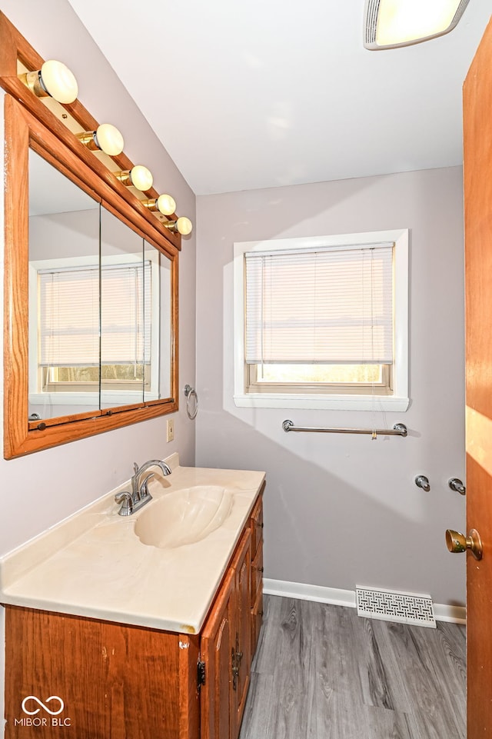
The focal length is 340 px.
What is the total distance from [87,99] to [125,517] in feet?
4.54

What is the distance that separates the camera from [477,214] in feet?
2.43

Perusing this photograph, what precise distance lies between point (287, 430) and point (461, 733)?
4.35ft

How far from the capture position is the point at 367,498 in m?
1.90

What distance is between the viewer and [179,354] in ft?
6.15

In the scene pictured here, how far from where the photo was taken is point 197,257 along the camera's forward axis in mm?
2104

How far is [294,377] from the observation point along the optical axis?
6.72 ft

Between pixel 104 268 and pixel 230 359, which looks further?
pixel 230 359

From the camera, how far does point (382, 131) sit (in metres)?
1.56

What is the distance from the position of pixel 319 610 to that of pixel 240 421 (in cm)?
111

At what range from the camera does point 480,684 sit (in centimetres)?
73

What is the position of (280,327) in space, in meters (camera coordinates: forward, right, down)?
(2.01, 0.20, -0.25)

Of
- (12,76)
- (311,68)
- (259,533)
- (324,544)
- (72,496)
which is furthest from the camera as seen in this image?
(324,544)

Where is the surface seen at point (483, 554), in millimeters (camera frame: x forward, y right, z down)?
(706, 493, 383)

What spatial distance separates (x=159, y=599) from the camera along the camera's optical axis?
2.48 ft

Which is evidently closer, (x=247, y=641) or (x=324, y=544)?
(x=247, y=641)

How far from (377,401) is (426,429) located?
0.97 feet

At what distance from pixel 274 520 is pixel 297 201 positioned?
1866mm

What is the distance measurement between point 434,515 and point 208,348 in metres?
1.56

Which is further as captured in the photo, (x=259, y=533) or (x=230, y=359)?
(x=230, y=359)

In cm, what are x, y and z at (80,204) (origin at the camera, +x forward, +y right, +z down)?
(107, -52, -52)

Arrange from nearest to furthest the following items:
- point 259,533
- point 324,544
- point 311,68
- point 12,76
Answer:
point 12,76 < point 311,68 < point 259,533 < point 324,544

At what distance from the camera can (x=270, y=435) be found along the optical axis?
2.00 meters
